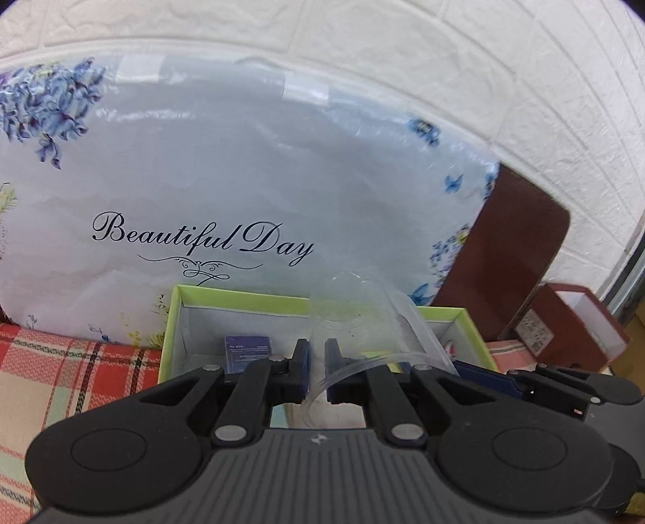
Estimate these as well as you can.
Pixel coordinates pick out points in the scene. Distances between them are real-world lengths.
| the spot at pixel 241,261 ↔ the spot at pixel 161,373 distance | 10.3 cm |
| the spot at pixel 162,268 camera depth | 21.2 cm |
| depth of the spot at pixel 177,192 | 17.9 cm |
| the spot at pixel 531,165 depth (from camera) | 25.7 cm |
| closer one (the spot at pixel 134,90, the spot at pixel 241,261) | the spot at pixel 134,90 |
